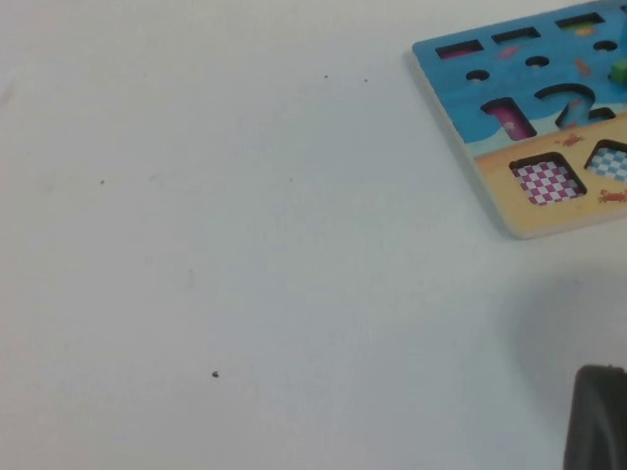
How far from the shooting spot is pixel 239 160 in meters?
0.43

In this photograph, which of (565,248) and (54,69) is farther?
(54,69)

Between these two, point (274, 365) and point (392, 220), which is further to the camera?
point (392, 220)

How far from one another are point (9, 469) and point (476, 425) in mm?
180

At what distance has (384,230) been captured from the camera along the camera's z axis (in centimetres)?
36.9

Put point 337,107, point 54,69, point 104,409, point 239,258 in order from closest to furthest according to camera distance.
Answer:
point 104,409 < point 239,258 < point 337,107 < point 54,69

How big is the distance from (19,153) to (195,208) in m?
0.13

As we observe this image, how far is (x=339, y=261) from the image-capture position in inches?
14.05

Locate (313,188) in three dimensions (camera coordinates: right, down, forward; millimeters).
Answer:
(0, -24, 402)

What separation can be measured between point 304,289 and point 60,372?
111 millimetres

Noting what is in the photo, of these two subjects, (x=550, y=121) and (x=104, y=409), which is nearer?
(x=104, y=409)

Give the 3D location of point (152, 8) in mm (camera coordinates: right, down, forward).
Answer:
(-121, -171, 590)

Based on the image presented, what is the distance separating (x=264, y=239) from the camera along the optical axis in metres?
0.38

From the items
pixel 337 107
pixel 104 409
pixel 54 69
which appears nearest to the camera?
pixel 104 409

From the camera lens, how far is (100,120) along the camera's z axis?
483 millimetres

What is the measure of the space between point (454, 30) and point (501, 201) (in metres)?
0.19

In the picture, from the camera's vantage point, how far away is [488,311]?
31.7 cm

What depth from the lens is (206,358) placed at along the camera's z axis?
0.32 metres

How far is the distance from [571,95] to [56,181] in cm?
29.2

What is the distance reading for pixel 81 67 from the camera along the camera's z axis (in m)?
0.54

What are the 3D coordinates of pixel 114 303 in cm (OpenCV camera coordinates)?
(-9.3, 3.2, 35.9)

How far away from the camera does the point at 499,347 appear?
0.987ft

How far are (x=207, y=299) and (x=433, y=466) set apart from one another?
0.14 meters
